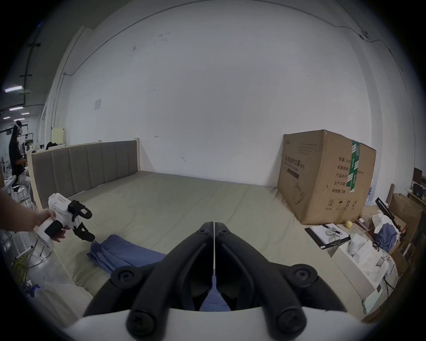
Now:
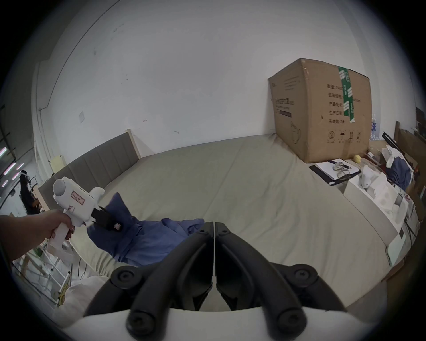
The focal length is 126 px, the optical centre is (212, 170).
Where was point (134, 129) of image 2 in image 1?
[143, 140]
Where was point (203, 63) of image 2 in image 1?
[230, 103]
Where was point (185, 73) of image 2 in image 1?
[210, 106]
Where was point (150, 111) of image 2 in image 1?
[165, 129]
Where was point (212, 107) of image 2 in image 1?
[225, 147]
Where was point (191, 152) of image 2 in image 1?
[194, 185]
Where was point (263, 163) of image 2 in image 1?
[263, 217]
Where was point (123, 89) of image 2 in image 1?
[147, 96]
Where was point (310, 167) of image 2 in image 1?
[305, 229]
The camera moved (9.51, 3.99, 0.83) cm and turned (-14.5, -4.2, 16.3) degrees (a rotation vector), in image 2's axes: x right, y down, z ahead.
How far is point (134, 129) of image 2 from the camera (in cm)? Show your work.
Same point in image 1: (143, 140)
Lens distortion: too large to triangulate
Depth by eye ≈ 121.9 cm
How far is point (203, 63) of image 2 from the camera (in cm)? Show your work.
Same point in image 1: (230, 103)
Lens distortion: too large to triangulate
Depth by eye ≈ 82.3 cm
